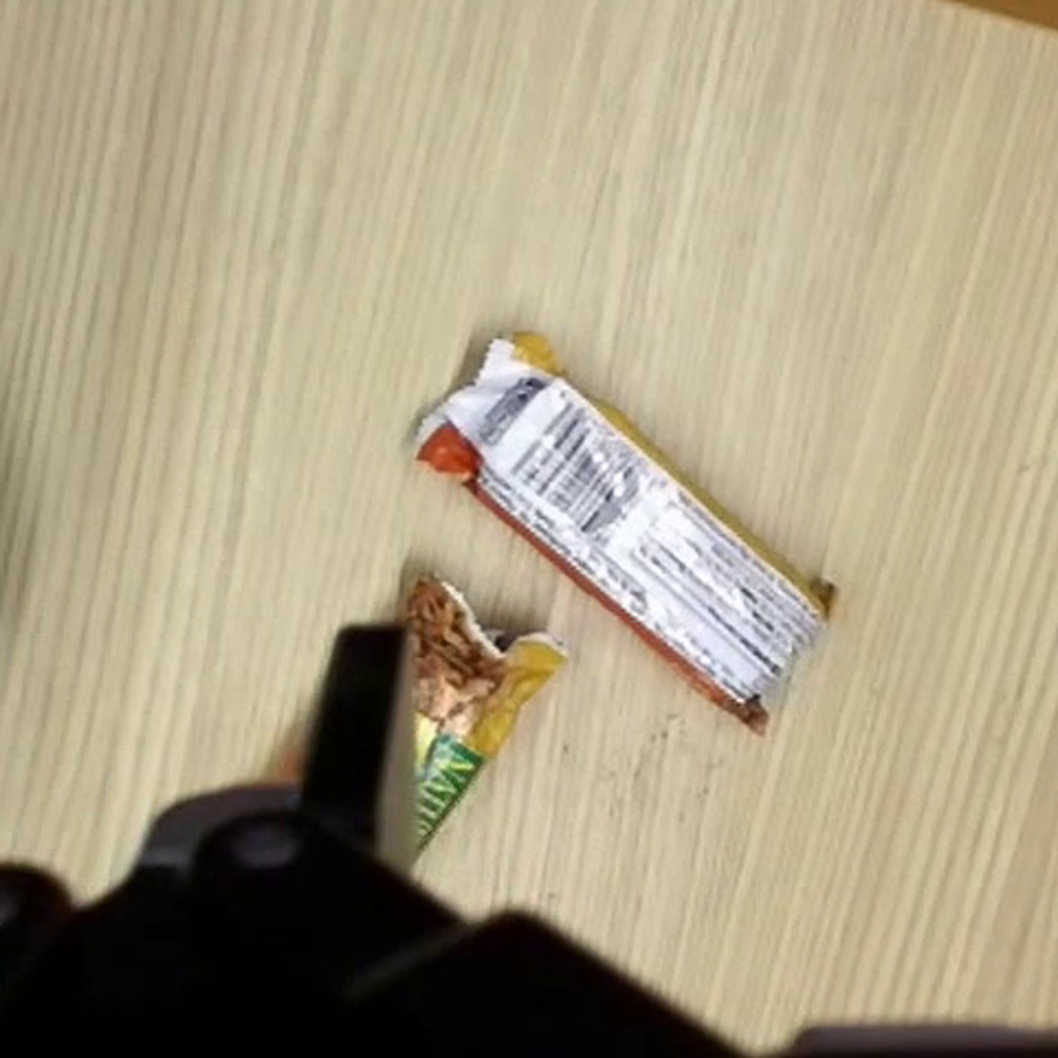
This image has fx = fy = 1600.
Prompt: How wide must the gripper open to fit around the white-and-orange wrapped bar at (641, 526)? Roughly is fine.
Response: 4 centimetres

Prompt: Work out how far the white-and-orange wrapped bar at (641, 526) is from the orange-and-green bar at (454, 704). Roughly is fine.
Response: 7 centimetres

Prompt: Report the longest visible dimension of the white-and-orange wrapped bar at (641, 526). Roughly is fine.
Response: 12 centimetres

Prompt: i need the depth for the orange-and-green bar at (454, 704)
Roughly is fine.
Response: 41 centimetres

